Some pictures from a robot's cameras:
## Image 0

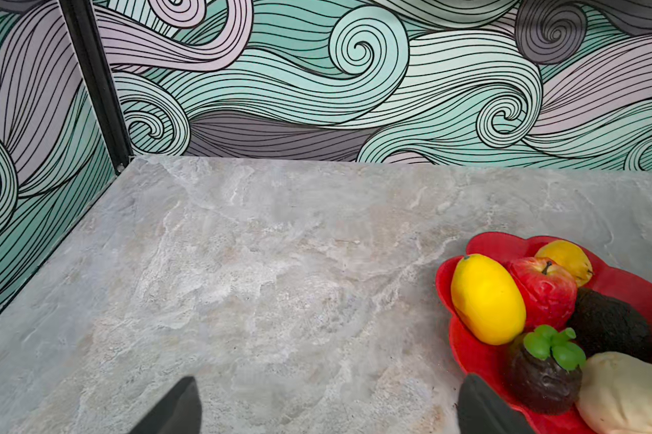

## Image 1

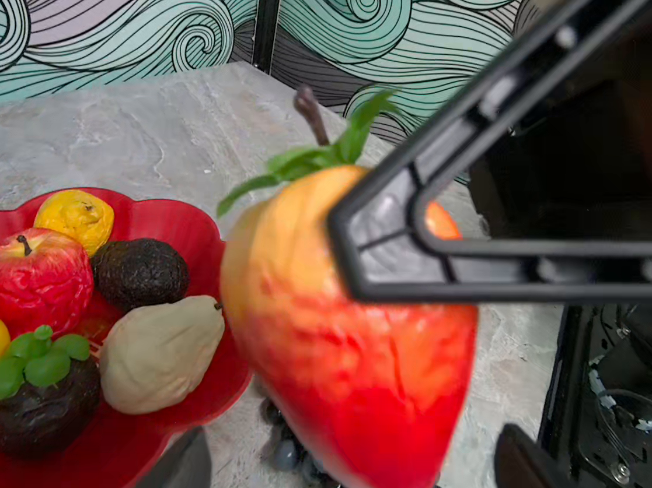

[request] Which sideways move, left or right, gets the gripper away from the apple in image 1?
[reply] right
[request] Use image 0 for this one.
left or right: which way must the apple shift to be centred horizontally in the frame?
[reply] left
